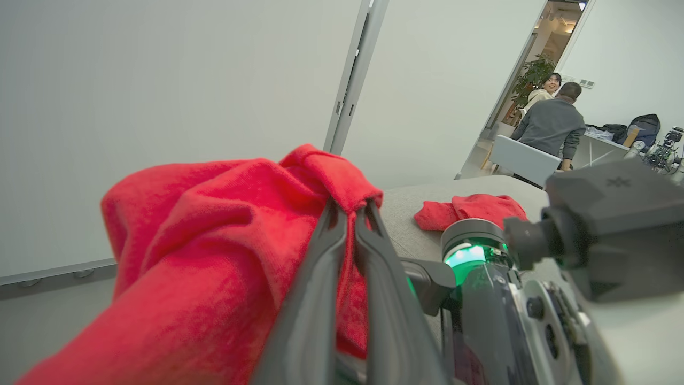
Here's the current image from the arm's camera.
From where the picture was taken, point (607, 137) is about 3160mm away.
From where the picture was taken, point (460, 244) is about 161mm away.
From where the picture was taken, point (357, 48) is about 701mm away.
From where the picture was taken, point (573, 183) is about 77mm away.
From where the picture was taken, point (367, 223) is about 91mm away.
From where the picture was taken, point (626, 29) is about 2878mm away.
